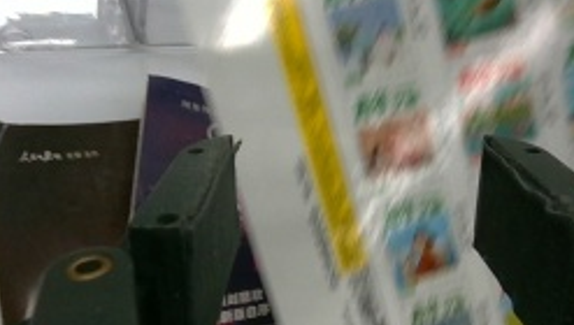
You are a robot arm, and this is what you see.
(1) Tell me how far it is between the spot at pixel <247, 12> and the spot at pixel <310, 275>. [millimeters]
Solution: approx. 83 millimeters
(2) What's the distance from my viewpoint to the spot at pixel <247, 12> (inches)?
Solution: approx. 5.7 inches
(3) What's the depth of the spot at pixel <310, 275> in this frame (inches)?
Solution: approx. 6.3 inches
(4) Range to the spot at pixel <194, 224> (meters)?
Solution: approx. 0.072 meters
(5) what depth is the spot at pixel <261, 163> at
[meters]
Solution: approx. 0.152 meters
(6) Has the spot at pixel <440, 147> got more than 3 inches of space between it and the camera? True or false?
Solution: true
